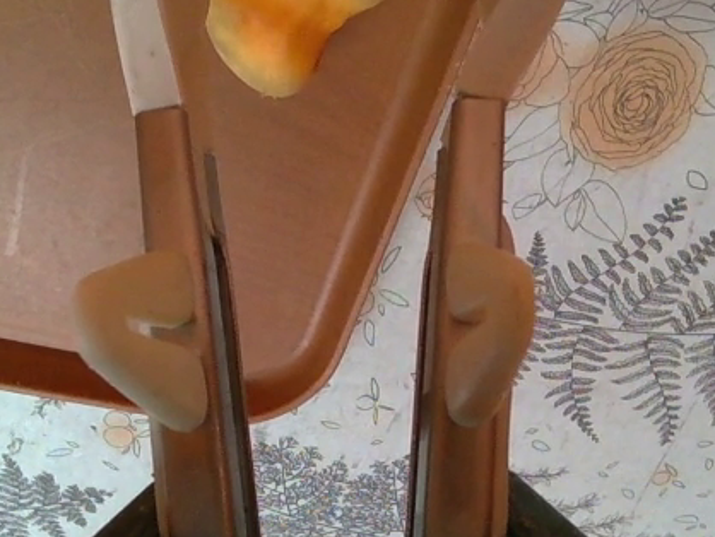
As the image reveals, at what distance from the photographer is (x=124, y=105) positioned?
0.166 m

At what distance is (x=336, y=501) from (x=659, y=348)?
0.130 metres

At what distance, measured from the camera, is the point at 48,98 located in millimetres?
163

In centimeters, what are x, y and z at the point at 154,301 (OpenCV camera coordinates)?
(-2.4, 0.4, 7.7)

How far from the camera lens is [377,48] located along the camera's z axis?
0.554ft

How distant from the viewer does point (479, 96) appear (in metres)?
0.089

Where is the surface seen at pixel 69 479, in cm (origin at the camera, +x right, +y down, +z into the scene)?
(-10.3, 7.5, 22.9)

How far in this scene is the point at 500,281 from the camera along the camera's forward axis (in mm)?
77

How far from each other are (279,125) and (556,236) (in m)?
0.093

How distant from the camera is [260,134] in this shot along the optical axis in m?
0.175

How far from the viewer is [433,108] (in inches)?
6.82

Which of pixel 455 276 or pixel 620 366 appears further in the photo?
pixel 620 366

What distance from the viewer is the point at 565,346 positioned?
9.07 inches

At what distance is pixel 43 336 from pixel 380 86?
12.3cm

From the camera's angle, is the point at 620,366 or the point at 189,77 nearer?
the point at 189,77

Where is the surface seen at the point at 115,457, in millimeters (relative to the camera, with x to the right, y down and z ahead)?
(-85, 66, 227)

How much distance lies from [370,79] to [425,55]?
1.5 cm

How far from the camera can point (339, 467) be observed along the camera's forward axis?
24.4cm

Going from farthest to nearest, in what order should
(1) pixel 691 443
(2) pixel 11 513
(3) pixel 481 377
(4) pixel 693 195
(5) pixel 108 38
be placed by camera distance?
1. (1) pixel 691 443
2. (2) pixel 11 513
3. (4) pixel 693 195
4. (5) pixel 108 38
5. (3) pixel 481 377

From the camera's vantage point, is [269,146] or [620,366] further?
[620,366]

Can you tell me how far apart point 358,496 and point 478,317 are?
194mm

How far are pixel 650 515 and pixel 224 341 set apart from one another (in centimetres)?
26.1

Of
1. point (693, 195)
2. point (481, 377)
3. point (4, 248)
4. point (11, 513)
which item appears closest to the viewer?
point (481, 377)
